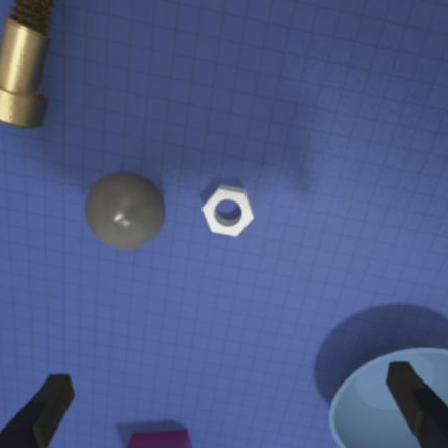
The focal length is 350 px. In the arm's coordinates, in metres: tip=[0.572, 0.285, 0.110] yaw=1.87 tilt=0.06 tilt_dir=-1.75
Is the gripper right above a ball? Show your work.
Ball: at (125, 210)
Spot straight below the gripper: (240, 251)
Gap right in the image ≈ -0.055 m
Gap up in the image ≈ 0.040 m
Image right, in the arm's axes = (cos(yaw), sin(yaw)) = (cos(1.87), sin(1.87)) = (-0.295, 0.956)
Image up, in the arm's axes = (-sin(yaw), cos(yaw)) = (-0.956, -0.295)
Move = gap right * image right + gap up * image up = -0.055 * (-0.295, 0.956) + 0.040 * (-0.956, -0.295) = (-0.022, -0.064) m
New position = tip + move = (0.572, 0.285) + (-0.022, -0.064) = (0.550, 0.221) m
Length of the move = sqrt((-0.022)^2 + (-0.064)^2) = 0.068 m
Lined up (within 0.02 m)? 0.068 >= 0.02, so no
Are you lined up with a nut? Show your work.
Nut: at (224, 223)
Spot straight below the gripper: (240, 251)
Gap right in the image ≈ -0.009 m
Gap up in the image ≈ 0.022 m
Image right, in the arm's axes = (cos(yaw), sin(yaw)) = (cos(1.87), sin(1.87)) = (-0.295, 0.956)
Image up, in the arm's axes = (-sin(yaw), cos(yaw)) = (-0.956, -0.295)
Move = gap right * image right + gap up * image up = -0.009 * (-0.295, 0.956) + 0.022 * (-0.956, -0.295) = (-0.018, -0.015) m
New position = tip + move = (0.572, 0.285) + (-0.018, -0.015) = (0.554, 0.270) m
Length of the move = sqrt((-0.018)^2 + (-0.015)^2) = 0.023 m
Lined up (within 0.02 m)? 0.023 >= 0.02, so no
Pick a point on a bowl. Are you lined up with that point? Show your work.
Bowl: at (378, 416)
Spot straight below the gripper: (240, 251)
Gap right in the image ≈ 0.101 m
Gap up in the image ≈ -0.133 m
Image right, in the arm's axes = (cos(yaw), sin(yaw)) = (cos(1.87), sin(1.87)) = (-0.295, 0.956)
Image up, in the arm's axes = (-sin(yaw), cos(yaw)) = (-0.956, -0.295)
Move = gap right * image right + gap up * image up = 0.101 * (-0.295, 0.956) + (-0.133) * (-0.956, -0.295) = (0.097, 0.136) m
New position = tip + move = (0.572, 0.285) + (0.097, 0.136) = (0.669, 0.421) m
Length of the move = sqrt(0.097^2 + 0.136^2) = 0.167 m
Lined up (within 0.02 m)? 0.167 >= 0.02, so no
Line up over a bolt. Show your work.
Bolt: at (18, 68)
Spot straight below the gripper: (240, 251)
Gap right in the image ≈ -0.102 m
Gap up in the image ≈ 0.106 m
Image right, in the arm's axes = (cos(yaw), sin(yaw)) = (cos(1.87), sin(1.87)) = (-0.295, 0.956)
Image up, in the arm's axes = (-sin(yaw), cos(yaw)) = (-0.956, -0.295)
Move = gap right * image right + gap up * image up = -0.102 * (-0.295, 0.956) + 0.106 * (-0.956, -0.295) = (-0.071, -0.129) m
New position = tip + move = (0.572, 0.285) + (-0.071, -0.129) = (0.501, 0.156) m
Length of the move = sqrt((-0.071)^2 + (-0.129)^2) = 0.147 m
Already lined up (within 0.02 m)? 0.147 >= 0.02, so no
